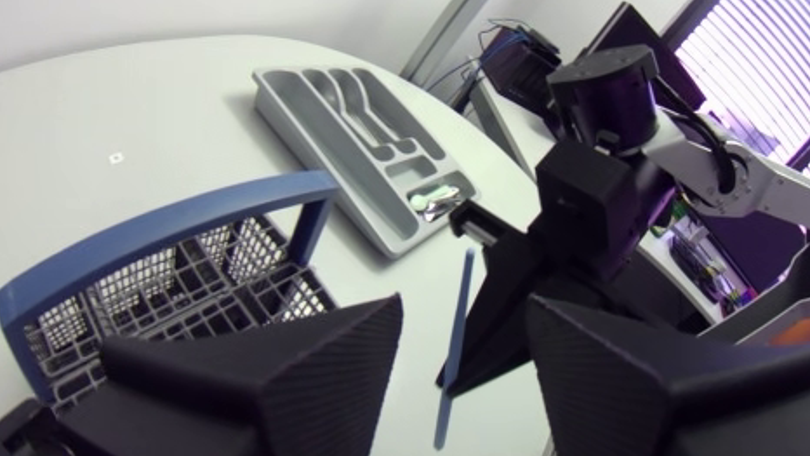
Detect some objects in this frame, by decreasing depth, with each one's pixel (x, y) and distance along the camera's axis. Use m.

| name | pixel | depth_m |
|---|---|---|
| black computer monitor | [760, 248] | 1.542 |
| black computer monitor | [626, 26] | 1.090 |
| gray cutlery tray | [345, 122] | 0.639 |

